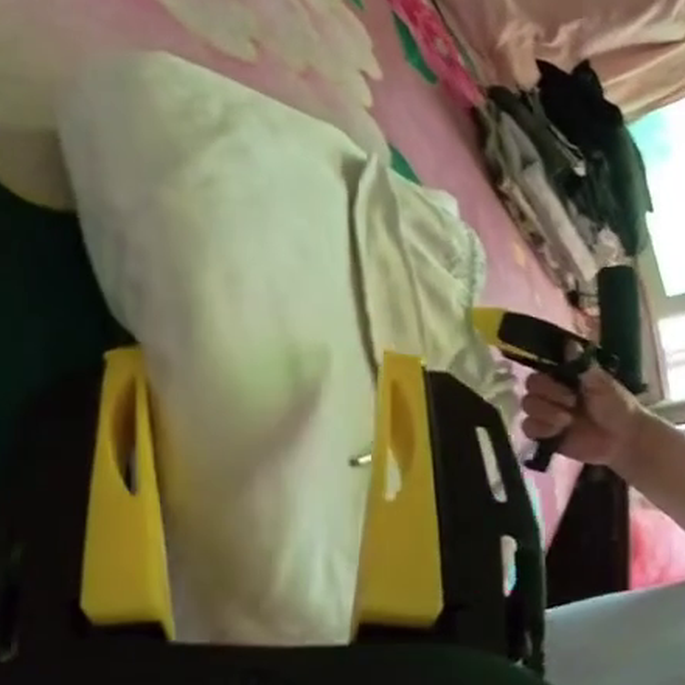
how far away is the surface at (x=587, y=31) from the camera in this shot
93 cm
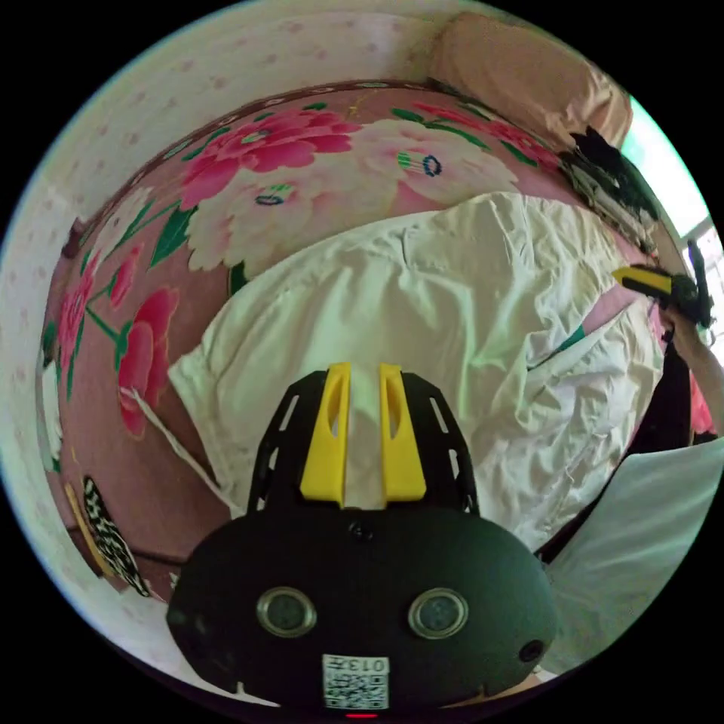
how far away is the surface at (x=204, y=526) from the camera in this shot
18 cm
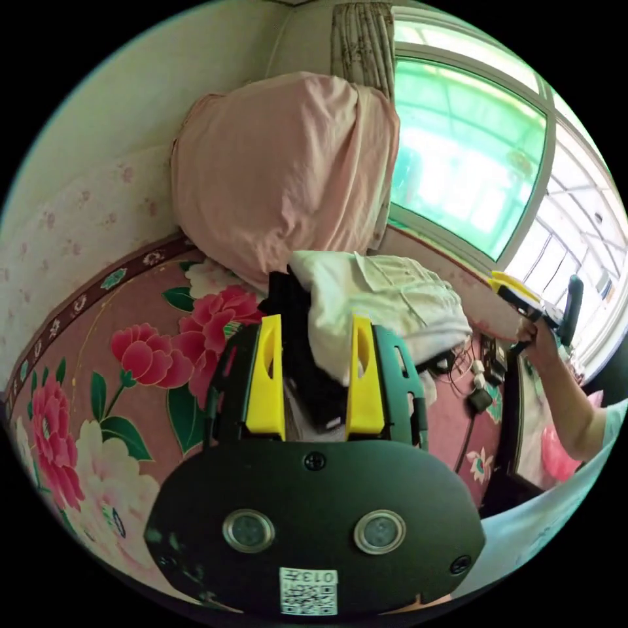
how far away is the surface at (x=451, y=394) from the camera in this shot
50 cm
